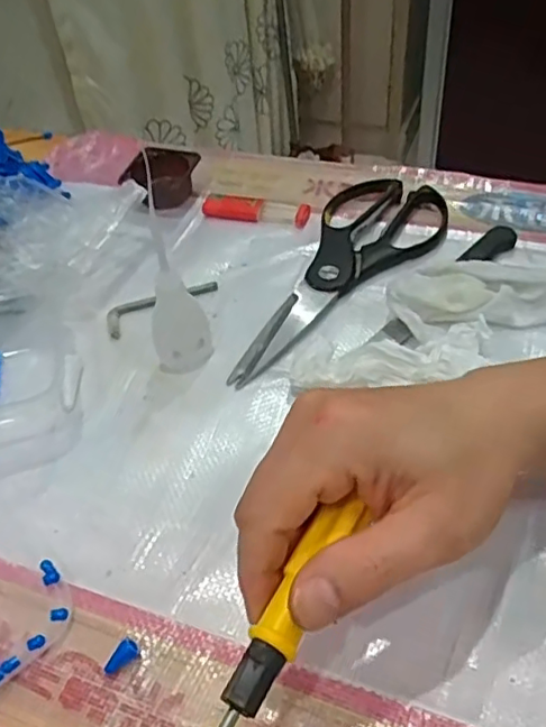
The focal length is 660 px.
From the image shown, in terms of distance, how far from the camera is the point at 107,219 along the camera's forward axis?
1.497 feet

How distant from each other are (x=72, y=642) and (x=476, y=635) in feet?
0.580

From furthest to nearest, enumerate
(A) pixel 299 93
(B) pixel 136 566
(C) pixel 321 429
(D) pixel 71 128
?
1. (A) pixel 299 93
2. (D) pixel 71 128
3. (B) pixel 136 566
4. (C) pixel 321 429

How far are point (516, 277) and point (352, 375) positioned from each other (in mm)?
130

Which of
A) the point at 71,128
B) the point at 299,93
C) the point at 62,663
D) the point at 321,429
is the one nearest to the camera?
the point at 321,429

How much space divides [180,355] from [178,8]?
41.52 inches

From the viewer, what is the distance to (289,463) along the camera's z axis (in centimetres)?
22.6

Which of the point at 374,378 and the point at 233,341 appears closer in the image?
the point at 374,378

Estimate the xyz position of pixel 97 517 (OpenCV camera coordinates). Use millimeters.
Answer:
(-91, 80, 335)

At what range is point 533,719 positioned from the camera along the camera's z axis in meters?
0.254

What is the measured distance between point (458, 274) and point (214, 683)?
0.883ft

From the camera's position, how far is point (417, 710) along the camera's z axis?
0.848 ft

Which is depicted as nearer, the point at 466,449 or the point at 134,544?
the point at 466,449

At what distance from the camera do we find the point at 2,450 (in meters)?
0.367

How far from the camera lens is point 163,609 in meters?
0.297

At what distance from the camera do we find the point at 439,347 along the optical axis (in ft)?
1.200

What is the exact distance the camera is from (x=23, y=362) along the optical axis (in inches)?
16.35

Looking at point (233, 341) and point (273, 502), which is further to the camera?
point (233, 341)

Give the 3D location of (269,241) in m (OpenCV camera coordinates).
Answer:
(-0.003, -0.089, 0.486)

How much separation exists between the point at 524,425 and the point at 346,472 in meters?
0.076

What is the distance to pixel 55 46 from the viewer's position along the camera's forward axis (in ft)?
3.415

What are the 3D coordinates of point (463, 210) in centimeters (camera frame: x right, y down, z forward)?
(13.9, -11.2, 48.8)

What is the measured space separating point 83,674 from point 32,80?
101.4cm
